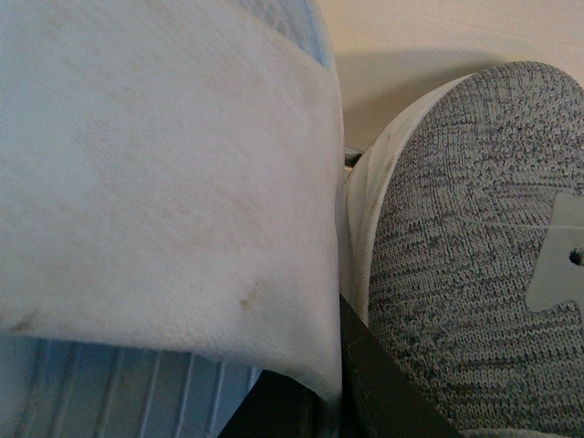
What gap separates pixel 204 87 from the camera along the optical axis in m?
0.07

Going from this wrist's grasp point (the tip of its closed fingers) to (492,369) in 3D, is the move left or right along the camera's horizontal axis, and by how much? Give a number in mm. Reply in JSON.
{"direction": "right", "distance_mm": 36}

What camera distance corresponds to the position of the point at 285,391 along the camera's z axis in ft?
0.20

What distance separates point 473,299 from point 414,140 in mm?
49

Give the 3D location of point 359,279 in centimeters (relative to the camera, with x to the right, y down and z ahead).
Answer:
(1.8, 1.5, 9.9)

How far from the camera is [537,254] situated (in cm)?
8.7

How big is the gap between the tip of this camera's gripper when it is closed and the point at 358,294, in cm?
1.1

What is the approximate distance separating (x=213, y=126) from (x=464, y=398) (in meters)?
0.08

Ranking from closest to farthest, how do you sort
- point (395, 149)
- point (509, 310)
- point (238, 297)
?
1. point (238, 297)
2. point (509, 310)
3. point (395, 149)

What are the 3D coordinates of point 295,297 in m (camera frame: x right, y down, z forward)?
(0.001, 0.013, 0.066)

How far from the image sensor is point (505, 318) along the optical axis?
0.08 m

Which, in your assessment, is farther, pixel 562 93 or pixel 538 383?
pixel 562 93

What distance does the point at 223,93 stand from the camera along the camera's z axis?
6.8cm

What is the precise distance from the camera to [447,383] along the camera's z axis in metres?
0.08

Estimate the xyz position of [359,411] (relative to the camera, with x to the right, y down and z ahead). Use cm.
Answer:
(1.1, 3.2, 6.1)

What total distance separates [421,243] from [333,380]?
0.04 metres

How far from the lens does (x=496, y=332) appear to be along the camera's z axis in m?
0.08

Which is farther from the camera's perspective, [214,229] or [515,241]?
[515,241]

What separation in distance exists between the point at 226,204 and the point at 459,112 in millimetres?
85

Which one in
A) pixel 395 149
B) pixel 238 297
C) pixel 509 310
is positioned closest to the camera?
pixel 238 297

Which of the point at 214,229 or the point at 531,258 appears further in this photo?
the point at 531,258

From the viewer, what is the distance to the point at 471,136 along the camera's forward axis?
106mm

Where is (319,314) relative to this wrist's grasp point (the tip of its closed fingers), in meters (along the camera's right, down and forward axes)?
(-0.003, -0.005, -0.031)

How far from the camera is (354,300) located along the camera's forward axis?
98 millimetres

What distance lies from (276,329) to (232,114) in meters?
0.04
